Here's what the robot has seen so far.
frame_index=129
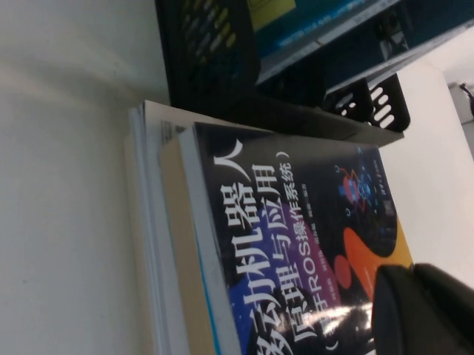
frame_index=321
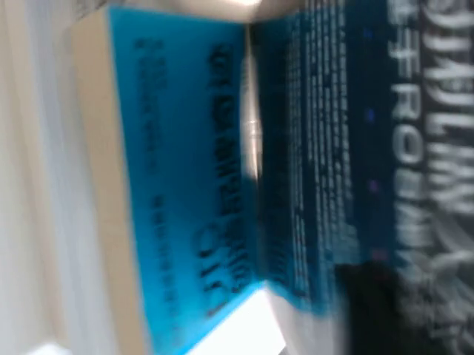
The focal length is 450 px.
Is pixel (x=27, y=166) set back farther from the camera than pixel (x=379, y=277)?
Yes

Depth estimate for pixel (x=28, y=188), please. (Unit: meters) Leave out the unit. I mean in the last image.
0.251

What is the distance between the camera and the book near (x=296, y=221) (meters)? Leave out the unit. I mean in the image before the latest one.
0.334

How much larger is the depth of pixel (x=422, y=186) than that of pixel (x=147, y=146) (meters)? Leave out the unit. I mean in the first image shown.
0.437

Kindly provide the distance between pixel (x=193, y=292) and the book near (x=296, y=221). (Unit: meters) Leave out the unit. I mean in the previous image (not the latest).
0.099

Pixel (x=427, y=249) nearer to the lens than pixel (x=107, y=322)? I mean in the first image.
No

